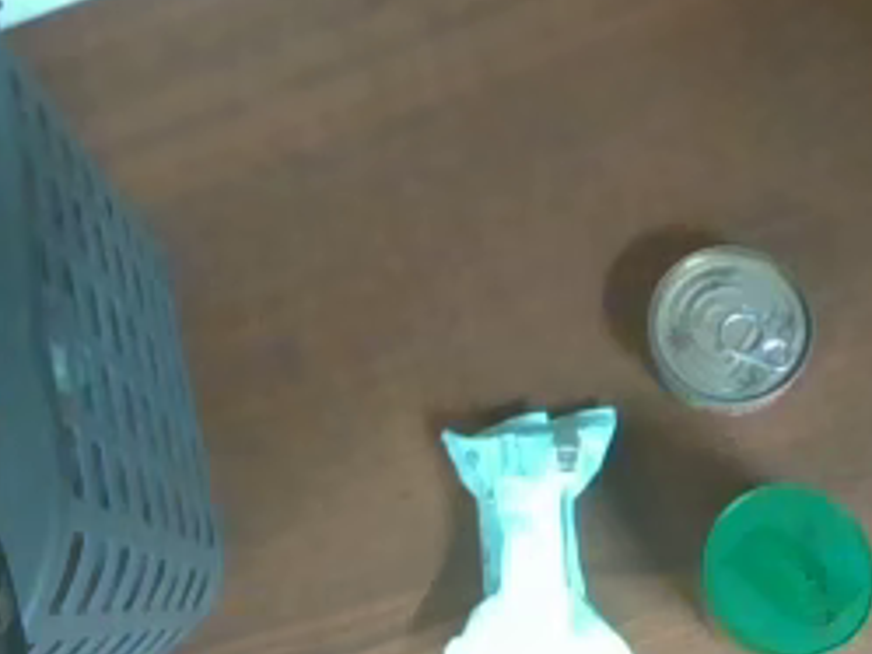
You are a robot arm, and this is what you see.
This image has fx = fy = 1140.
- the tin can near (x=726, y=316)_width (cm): 7
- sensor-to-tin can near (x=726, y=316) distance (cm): 53
